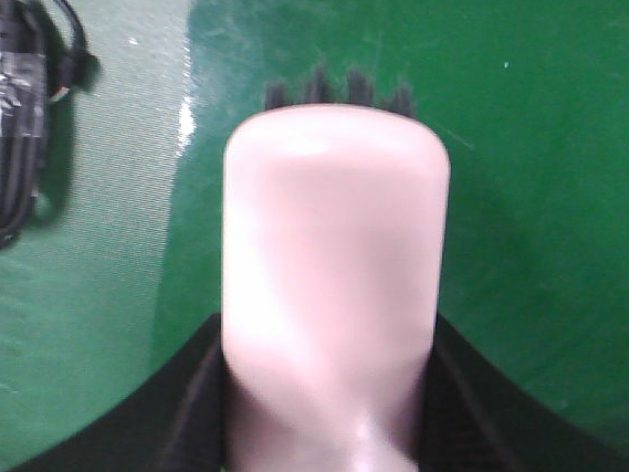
### Which of these is closer to the viewer: the spot at pixel (103, 29) or the spot at pixel (160, 411)?
the spot at pixel (160, 411)

### What distance separates the spot at pixel (474, 469) from the camera?
6.5 centimeters

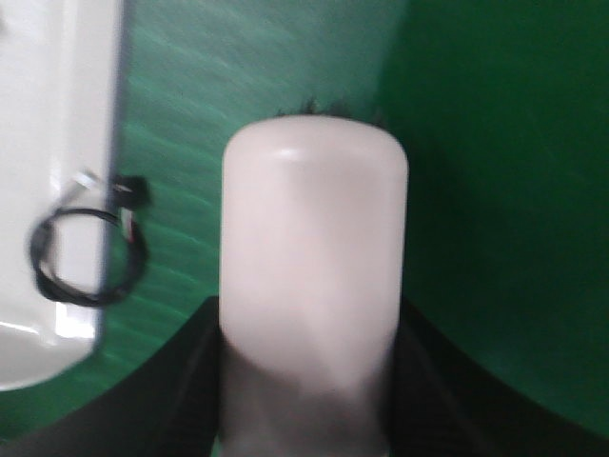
### What distance separates the spot at pixel (484, 314) from the camera?
21.1 centimeters

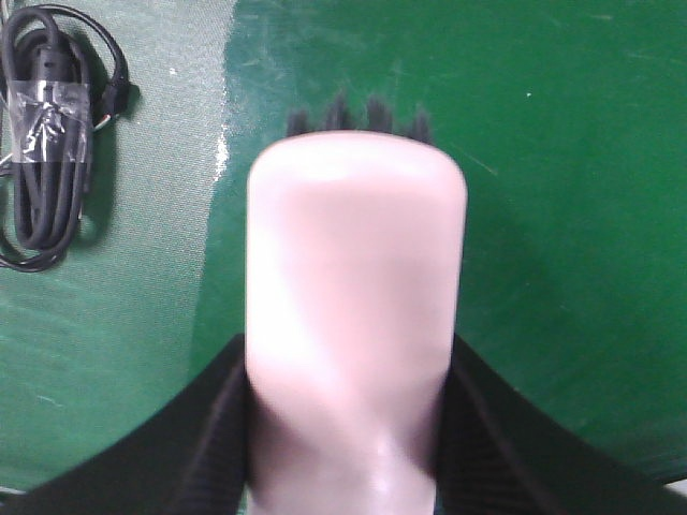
### What distance separates the spot at pixel (575, 400) from the camera?
28.0 centimeters

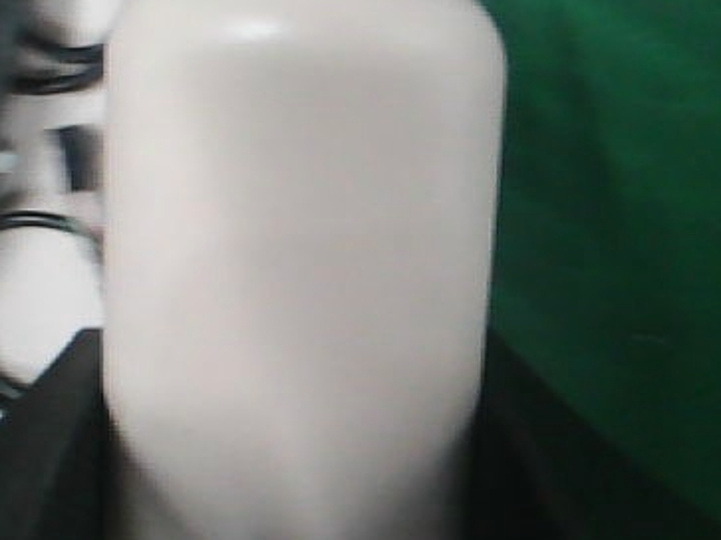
### What distance separates the spot at pixel (288, 441) from the camera?
9.5 centimeters

